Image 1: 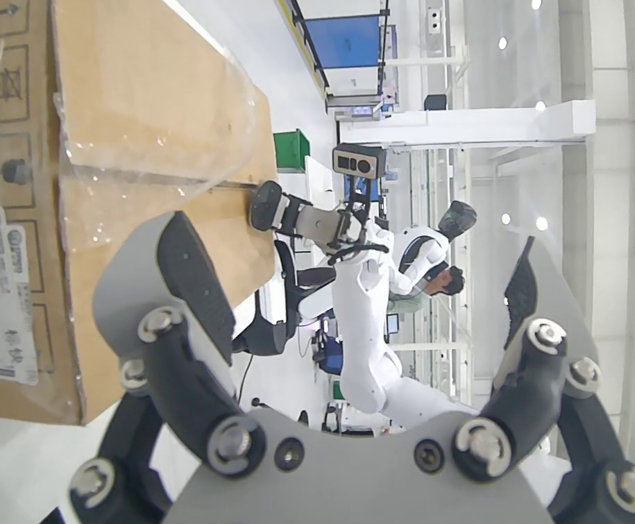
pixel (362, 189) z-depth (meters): 0.433
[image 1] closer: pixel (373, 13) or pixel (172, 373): pixel (172, 373)
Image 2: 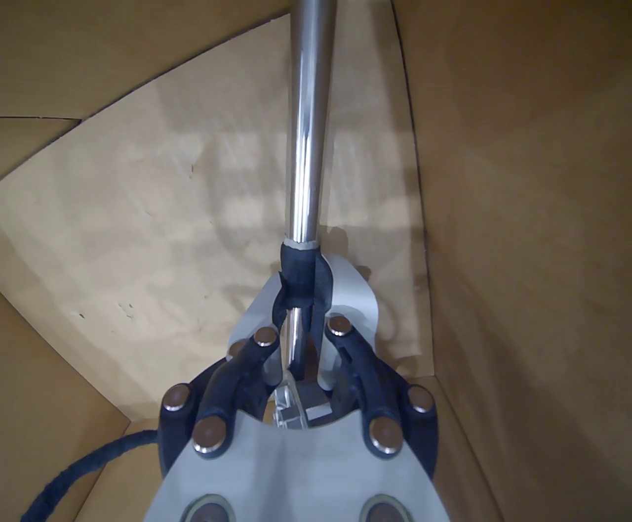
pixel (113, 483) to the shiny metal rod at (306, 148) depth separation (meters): 0.090
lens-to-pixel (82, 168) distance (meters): 0.131
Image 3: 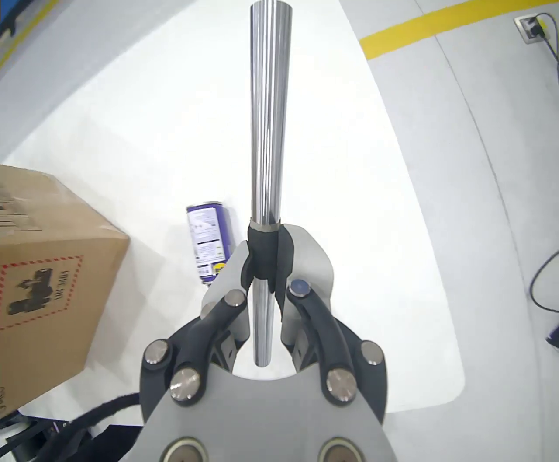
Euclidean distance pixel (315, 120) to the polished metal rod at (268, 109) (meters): 0.185
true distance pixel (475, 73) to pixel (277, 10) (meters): 1.096
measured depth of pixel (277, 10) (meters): 0.071
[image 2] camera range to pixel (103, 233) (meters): 0.146
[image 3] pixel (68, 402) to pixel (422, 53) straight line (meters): 1.466
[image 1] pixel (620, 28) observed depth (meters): 3.476
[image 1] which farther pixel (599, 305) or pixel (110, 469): pixel (599, 305)
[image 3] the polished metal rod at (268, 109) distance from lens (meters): 0.085
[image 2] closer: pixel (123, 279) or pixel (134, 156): pixel (134, 156)
